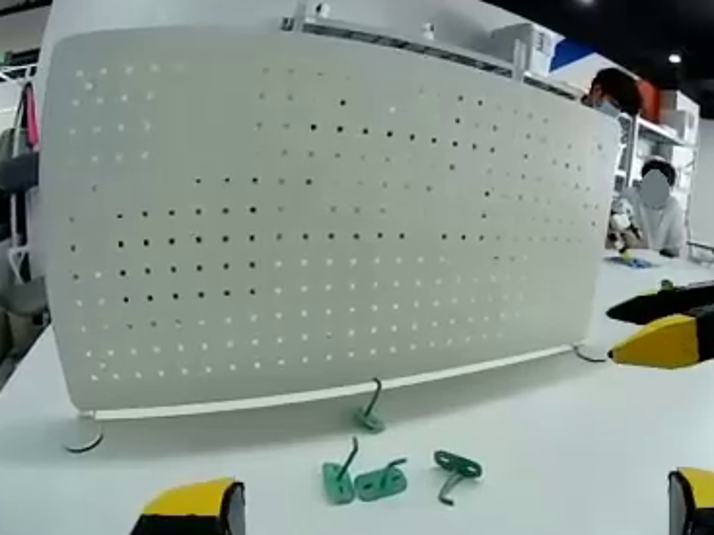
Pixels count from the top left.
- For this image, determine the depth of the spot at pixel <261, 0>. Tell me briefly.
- Maybe 91.4 in.
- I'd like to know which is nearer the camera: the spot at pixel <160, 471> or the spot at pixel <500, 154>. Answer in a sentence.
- The nearer one is the spot at pixel <160, 471>.
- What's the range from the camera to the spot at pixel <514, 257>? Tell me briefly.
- Around 19.2 in.
